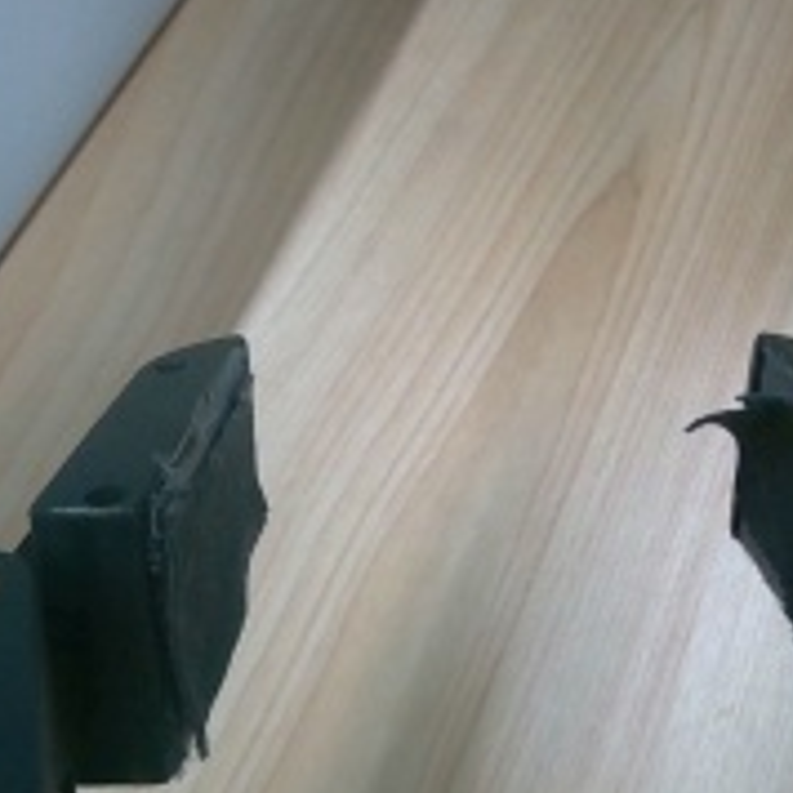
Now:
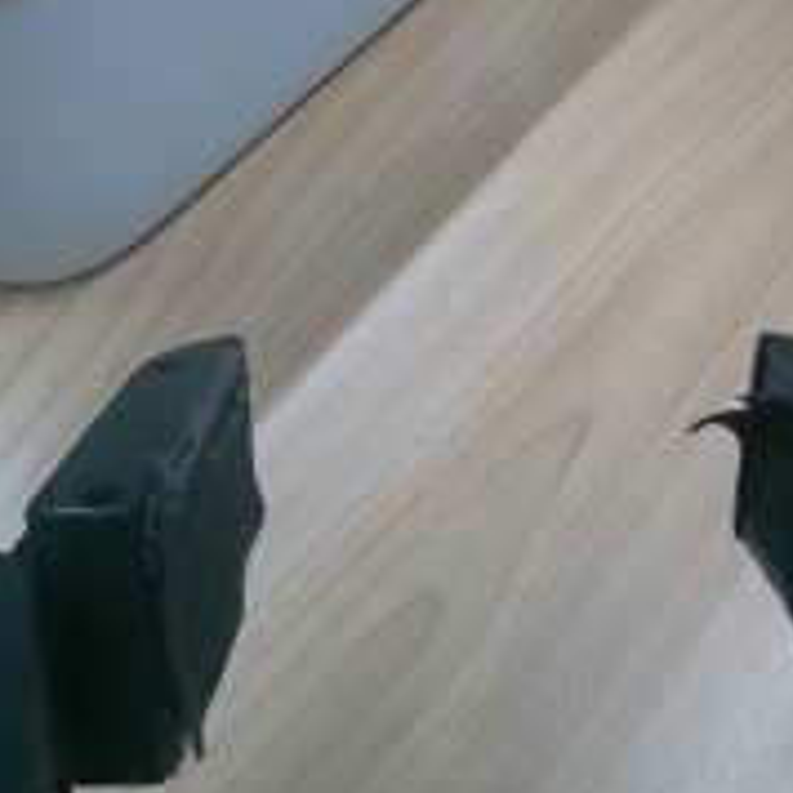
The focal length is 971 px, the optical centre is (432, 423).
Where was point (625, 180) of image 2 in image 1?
[316, 480]
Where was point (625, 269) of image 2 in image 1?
[334, 622]
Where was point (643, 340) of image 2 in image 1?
[373, 729]
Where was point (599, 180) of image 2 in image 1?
[279, 490]
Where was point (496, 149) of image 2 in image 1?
hidden
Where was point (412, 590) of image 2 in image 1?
out of view
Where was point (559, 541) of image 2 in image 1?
out of view
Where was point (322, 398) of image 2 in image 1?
out of view
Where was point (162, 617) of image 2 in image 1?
on the gripper
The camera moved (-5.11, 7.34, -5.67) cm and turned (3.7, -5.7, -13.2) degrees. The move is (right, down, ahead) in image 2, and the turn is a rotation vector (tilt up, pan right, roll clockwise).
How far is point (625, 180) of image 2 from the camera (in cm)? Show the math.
Same point in image 1: (316, 480)
Lens distortion: small
Without the rotation = (316, 480) rotated by (-3.7, 5.7, 13.2) degrees = (395, 525)
Shift in y = 525 - 180 = 345 px
Pixels from centre = 525 - 423 = 102 px
Depth = (focal length * move down - pixels from centre * move ahead) / shift = (971 * 7.34 - 102 * (-5.67)) / 345 = (7127.14 - (-578.34)) / 345 = 7705.48 / 345 = 22.3 cm
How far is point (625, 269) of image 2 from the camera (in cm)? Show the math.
Same point in image 1: (334, 622)
Lens distortion: small
Without the rotation = (334, 622) rotated by (-3.7, 5.7, 13.2) degrees = (379, 669)
Shift in y = 669 - 269 = 400 px
Pixels from centre = 669 - 423 = 246 px
Depth = (focal length * move down - pixels from centre * move ahead) / shift = (971 * 7.34 - 246 * (-5.67)) / 400 = (7127.14 - (-1394.82)) / 400 = 8521.96 / 400 = 21.3 cm
